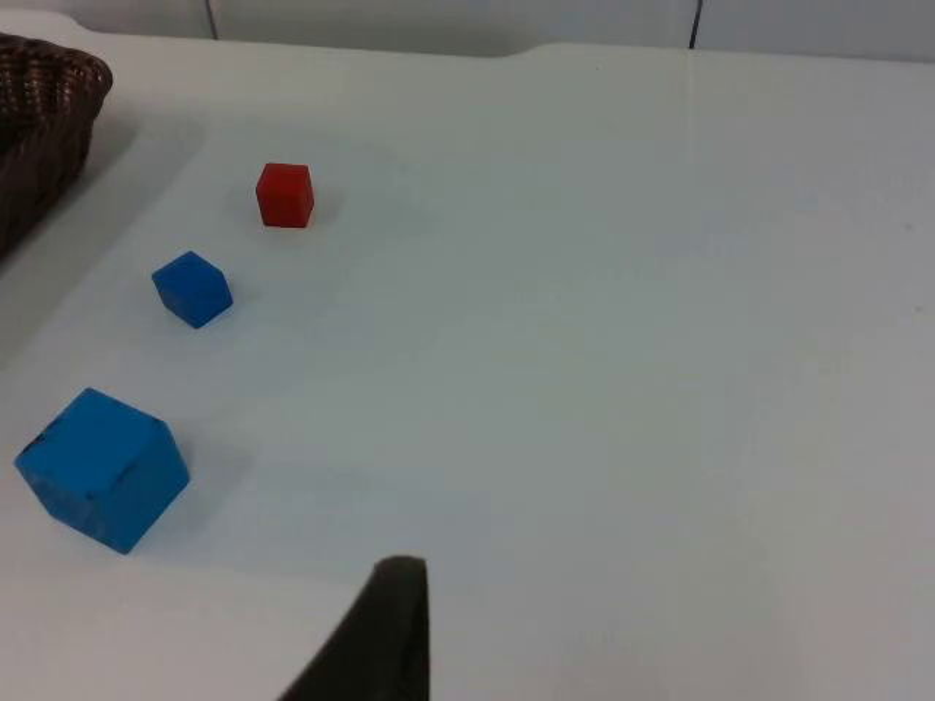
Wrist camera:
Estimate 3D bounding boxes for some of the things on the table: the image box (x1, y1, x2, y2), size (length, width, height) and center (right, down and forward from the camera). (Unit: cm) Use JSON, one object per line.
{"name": "small blue cube", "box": [15, 388, 188, 553], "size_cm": [5.2, 5.0, 5.1], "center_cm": [-17.4, 6.2, 43.3]}
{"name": "small blue cube", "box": [152, 251, 232, 329], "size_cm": [3.1, 3.0, 2.9], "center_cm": [-16.2, -3.4, 53.2]}

